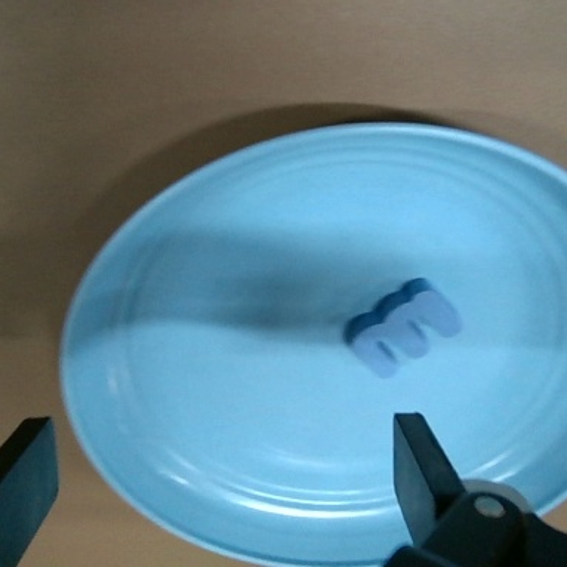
- fingertip plane to the blue plate at <233, 302> (centimetres): 4
